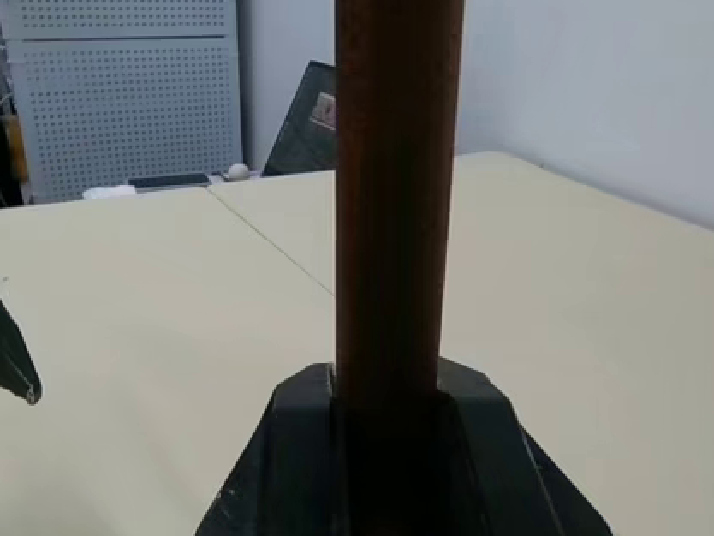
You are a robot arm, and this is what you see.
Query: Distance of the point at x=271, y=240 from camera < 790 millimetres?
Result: yes
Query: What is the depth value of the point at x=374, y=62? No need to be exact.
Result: 67 millimetres
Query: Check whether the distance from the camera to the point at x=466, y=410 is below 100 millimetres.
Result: yes
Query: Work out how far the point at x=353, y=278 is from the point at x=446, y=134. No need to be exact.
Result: 18 millimetres
